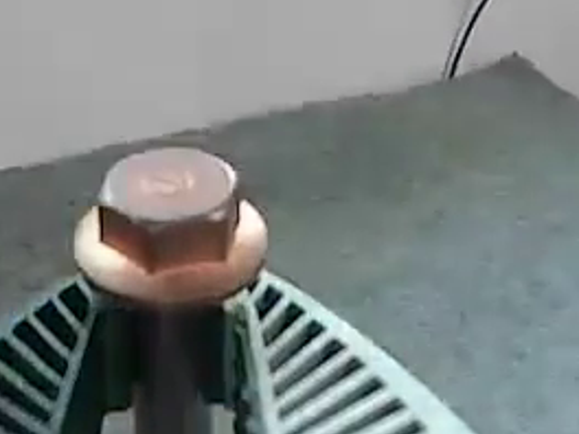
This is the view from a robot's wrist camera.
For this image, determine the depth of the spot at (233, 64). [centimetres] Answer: Roughly 57.2 cm.
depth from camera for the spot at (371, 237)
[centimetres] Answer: 52.8 cm or so.
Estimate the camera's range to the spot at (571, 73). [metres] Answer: That's 0.816 m.
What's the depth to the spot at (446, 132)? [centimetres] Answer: About 65.2 cm.
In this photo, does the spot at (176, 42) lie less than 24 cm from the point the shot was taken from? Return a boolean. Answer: false
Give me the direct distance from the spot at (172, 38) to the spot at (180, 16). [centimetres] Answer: It's about 1.3 cm.
